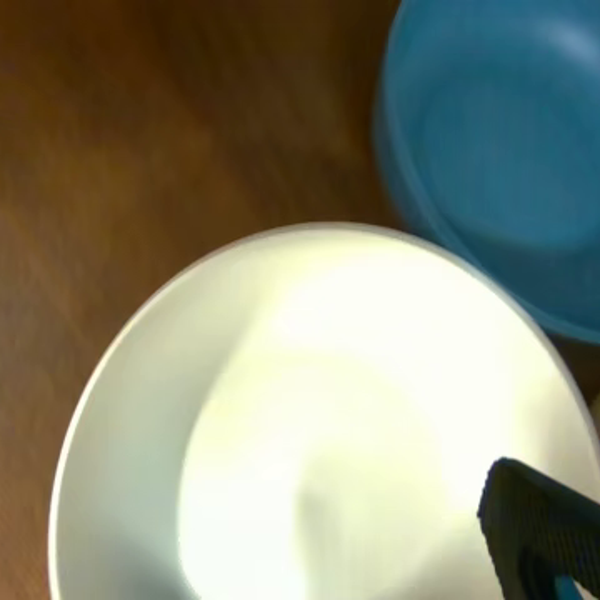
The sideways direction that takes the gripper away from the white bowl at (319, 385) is left.
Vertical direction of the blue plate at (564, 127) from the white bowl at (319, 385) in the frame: up
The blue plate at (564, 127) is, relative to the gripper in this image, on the right.
